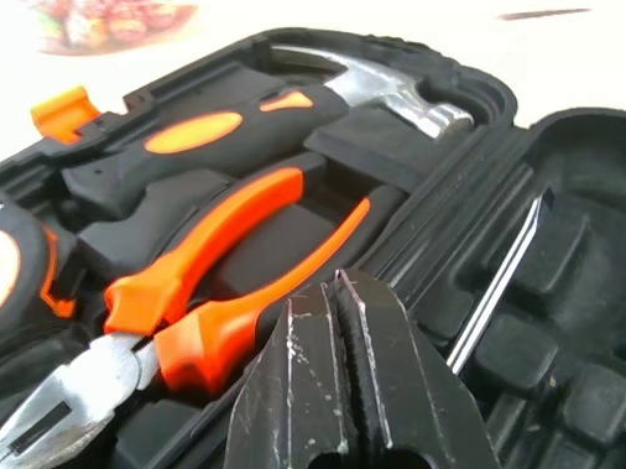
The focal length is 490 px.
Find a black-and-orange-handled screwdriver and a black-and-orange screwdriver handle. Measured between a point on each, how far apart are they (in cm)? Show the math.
Black-and-orange-handled screwdriver: pixel (194, 353), depth ≈ 11.7 cm
Black-and-orange screwdriver handle: pixel (235, 140), depth ≈ 18.3 cm
Gap in the image plane ≈ 6.9 cm
Depth gap = 18.3 - 11.7 = 6.6 cm
Distance = √(gap in the image plane² + depth gap²) = √(6.9² + 6.6²) = 9.5 cm
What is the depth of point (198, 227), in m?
0.149
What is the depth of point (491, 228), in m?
0.149
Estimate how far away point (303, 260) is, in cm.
14.3
